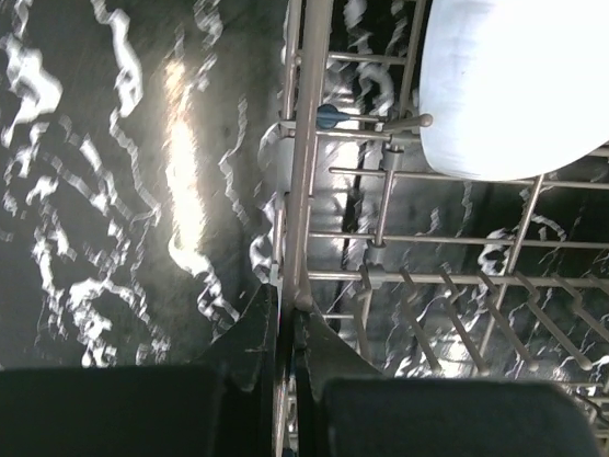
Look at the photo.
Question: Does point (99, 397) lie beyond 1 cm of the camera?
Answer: Yes.

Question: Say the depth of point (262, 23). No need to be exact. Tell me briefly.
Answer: It's about 23 cm away.

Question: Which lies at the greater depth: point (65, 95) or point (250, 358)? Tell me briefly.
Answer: Point (65, 95) is deeper.

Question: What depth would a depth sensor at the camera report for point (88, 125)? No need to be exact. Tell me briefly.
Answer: I'd estimate 25 cm.

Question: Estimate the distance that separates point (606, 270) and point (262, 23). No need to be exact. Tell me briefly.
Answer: Around 30 cm, point to point.

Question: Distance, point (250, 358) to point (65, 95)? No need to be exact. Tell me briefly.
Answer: Approximately 22 cm.

